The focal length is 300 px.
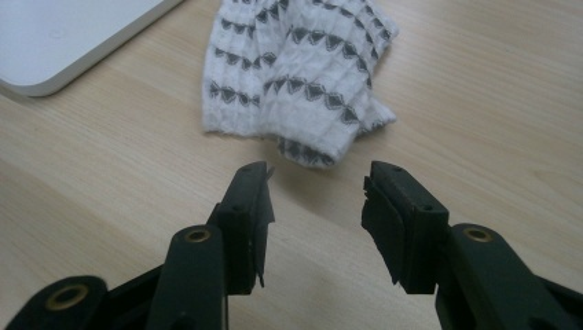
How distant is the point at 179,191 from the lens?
157mm

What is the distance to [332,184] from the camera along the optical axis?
0.547ft

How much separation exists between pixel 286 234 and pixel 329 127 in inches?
2.25

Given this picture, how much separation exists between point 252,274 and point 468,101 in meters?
0.205

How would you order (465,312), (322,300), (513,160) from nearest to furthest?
(465,312)
(322,300)
(513,160)

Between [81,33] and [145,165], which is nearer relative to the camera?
[145,165]

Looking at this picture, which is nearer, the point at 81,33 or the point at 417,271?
the point at 417,271

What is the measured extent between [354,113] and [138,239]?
12.2 cm

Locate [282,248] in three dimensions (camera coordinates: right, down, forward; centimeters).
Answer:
(-0.4, 4.1, 14.7)

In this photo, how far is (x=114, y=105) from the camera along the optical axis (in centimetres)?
18.3

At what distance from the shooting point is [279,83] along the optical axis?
0.153 meters

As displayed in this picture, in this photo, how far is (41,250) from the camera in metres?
0.137

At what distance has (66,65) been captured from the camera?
17.8 centimetres

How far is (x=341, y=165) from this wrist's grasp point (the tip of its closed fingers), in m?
0.065

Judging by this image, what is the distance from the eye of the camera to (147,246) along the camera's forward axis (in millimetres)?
142

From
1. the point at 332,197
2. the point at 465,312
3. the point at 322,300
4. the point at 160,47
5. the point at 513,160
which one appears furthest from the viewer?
the point at 160,47

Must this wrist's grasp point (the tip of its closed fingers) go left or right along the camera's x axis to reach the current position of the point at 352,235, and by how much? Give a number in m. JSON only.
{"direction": "right", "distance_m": 0.023}

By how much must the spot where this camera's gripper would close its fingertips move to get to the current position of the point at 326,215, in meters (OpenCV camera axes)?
(0.010, 0.020, 0.045)

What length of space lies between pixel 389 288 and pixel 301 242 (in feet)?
0.153

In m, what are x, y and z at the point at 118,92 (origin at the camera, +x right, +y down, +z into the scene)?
(-0.109, -0.046, 0.188)

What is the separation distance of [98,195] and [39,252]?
0.111ft

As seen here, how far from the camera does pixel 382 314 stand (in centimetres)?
13.5

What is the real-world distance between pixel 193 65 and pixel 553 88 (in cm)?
26.7

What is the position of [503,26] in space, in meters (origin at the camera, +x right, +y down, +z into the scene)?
(0.189, -0.123, 0.264)

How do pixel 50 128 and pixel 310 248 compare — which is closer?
pixel 310 248

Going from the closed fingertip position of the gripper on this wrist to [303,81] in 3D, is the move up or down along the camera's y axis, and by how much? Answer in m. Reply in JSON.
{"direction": "up", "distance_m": 0.047}

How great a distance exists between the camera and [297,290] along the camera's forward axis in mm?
137
